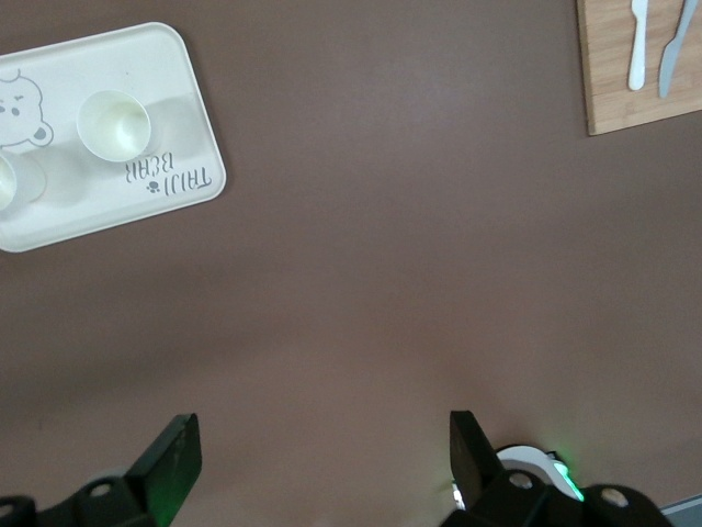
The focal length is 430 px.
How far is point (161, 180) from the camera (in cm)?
55.7
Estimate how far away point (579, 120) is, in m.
0.622
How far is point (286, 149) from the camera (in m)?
0.573
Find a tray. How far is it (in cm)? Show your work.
Location: (165, 68)
Edges: (71, 41), (117, 225)
Span in pixels = √((117 - 71)² + (225 - 41)²) = 190 px
Real span ≈ 22.6 cm
Distance = focal length × real span / span in pixels = 430 × 22.6 / 190 = 51.1 cm
